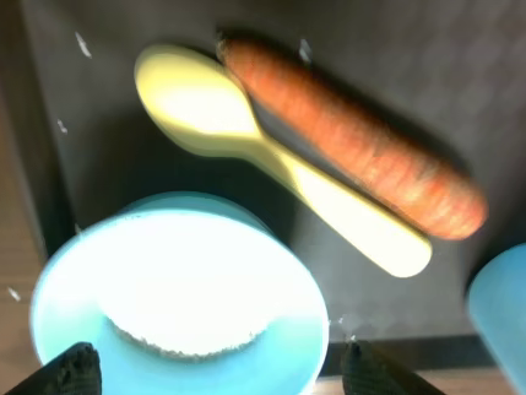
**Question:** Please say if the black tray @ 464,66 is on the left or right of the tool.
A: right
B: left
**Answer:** A

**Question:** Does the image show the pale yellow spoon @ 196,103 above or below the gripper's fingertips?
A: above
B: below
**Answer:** A

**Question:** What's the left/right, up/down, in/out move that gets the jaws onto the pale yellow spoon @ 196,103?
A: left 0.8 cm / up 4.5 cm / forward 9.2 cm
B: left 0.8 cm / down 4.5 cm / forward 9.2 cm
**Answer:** A

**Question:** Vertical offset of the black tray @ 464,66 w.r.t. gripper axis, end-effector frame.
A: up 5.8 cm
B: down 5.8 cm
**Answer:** A

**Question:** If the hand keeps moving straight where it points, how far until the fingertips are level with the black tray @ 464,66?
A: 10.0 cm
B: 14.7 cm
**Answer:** A

